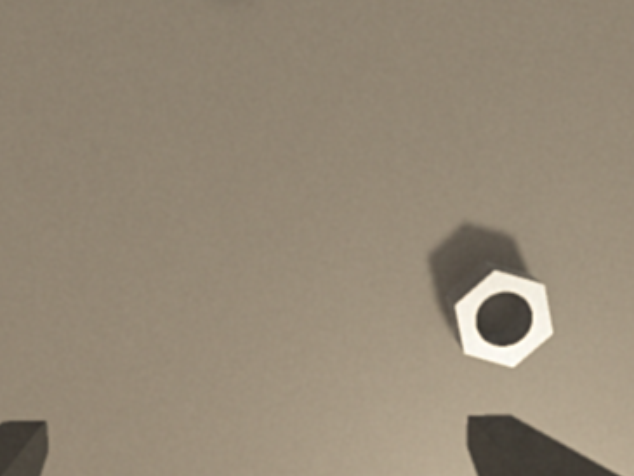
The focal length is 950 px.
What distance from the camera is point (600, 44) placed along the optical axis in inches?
8.28

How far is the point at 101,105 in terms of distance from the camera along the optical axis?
20.4cm

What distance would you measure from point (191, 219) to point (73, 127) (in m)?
0.03

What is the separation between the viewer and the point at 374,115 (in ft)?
0.69

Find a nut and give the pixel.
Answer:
(509,337)

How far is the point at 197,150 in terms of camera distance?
0.681ft

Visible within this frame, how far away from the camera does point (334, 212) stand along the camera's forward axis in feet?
0.70

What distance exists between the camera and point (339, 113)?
209mm

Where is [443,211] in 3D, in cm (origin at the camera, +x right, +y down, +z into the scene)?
(2.8, -0.6, 21.5)

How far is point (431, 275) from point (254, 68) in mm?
61

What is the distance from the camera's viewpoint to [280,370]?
0.22m

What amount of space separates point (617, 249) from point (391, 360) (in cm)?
5.6

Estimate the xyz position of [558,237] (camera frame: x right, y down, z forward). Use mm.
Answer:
(53, 0, 218)

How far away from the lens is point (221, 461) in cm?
22.3
